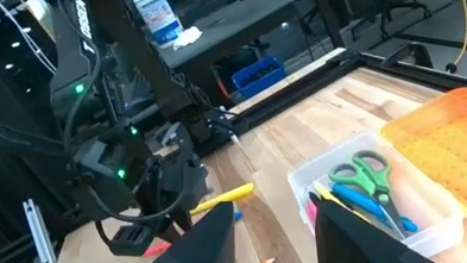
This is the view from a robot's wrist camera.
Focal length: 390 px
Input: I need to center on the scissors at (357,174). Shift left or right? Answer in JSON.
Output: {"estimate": "right"}
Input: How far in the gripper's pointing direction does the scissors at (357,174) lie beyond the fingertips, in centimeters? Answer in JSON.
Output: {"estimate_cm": 34.5}
